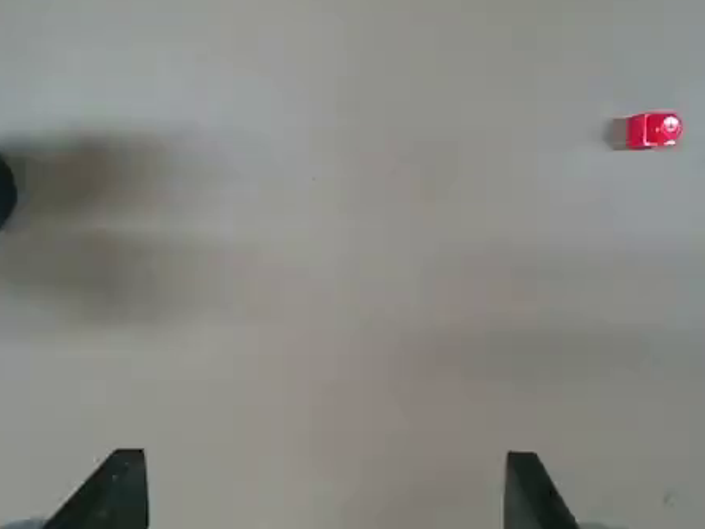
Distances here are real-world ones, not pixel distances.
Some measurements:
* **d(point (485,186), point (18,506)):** 605 mm.
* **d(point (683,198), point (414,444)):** 381 mm.
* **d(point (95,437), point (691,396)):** 639 mm.
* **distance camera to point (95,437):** 658 mm.
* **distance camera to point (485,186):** 627 mm.
